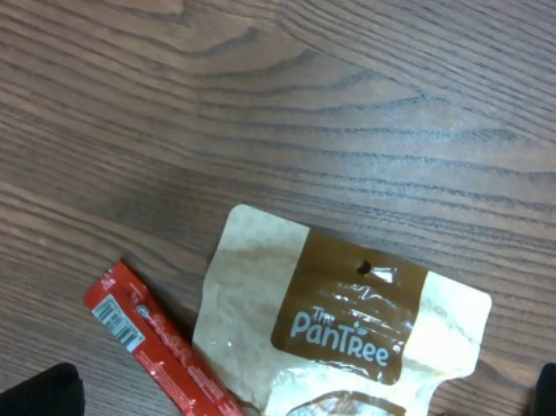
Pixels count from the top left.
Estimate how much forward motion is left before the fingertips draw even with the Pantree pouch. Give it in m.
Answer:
0.106 metres
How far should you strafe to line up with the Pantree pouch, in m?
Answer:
0.018 metres right
